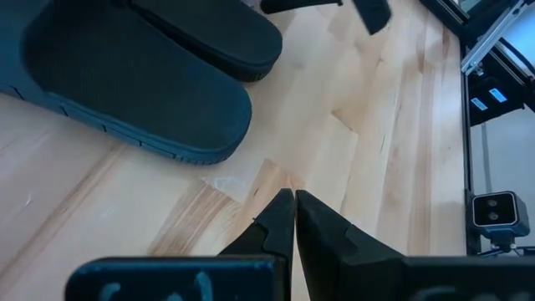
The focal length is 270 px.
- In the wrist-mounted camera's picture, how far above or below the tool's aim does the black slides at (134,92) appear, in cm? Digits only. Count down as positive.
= -3.2
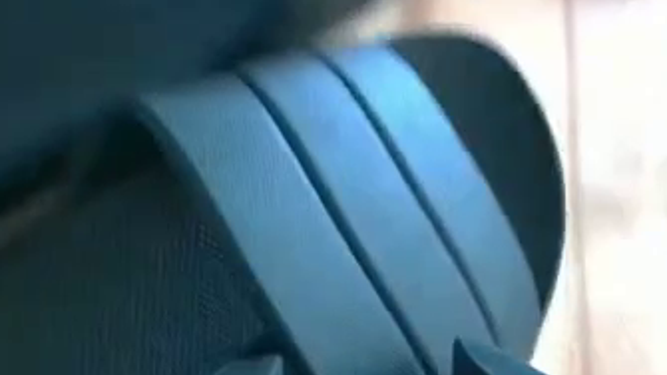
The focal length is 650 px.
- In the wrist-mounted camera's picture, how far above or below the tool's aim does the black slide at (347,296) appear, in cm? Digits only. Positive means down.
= -1.1
